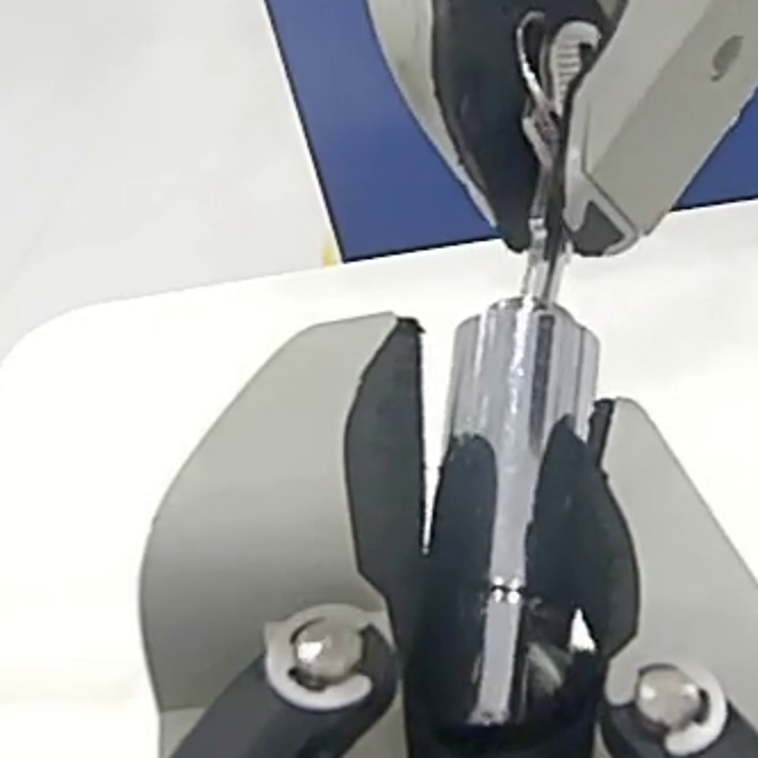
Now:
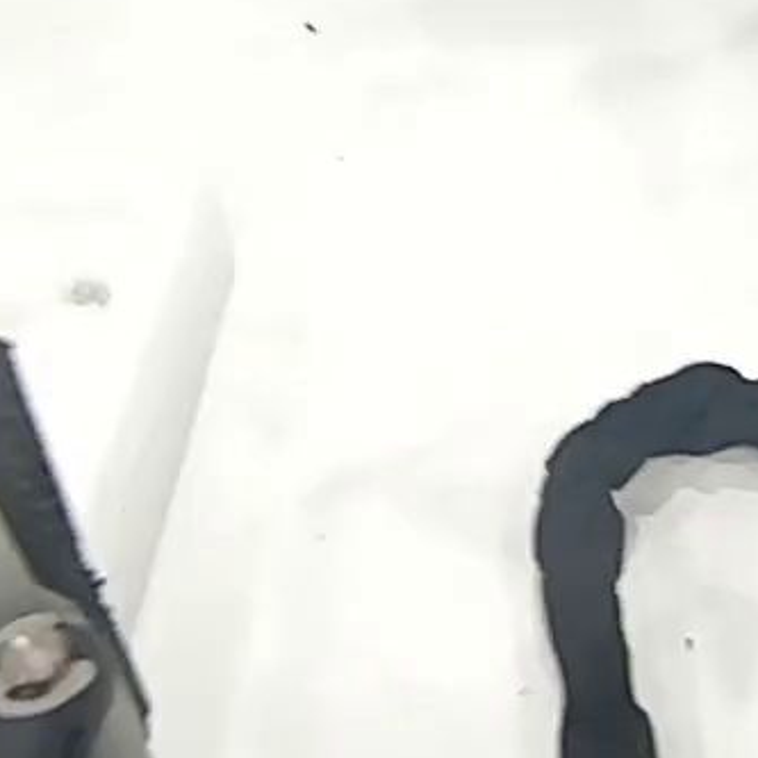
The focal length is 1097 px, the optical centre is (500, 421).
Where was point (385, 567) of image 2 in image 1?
out of view
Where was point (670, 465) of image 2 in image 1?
out of view
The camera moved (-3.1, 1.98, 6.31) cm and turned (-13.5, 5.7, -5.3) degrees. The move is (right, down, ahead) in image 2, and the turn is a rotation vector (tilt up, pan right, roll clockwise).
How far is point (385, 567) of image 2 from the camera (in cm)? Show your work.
Same point in image 1: out of view, so can't triangulate
Depth ≈ 31.9 cm
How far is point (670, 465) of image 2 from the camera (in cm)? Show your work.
Same point in image 1: out of view, so can't triangulate
Depth ≈ 33.8 cm
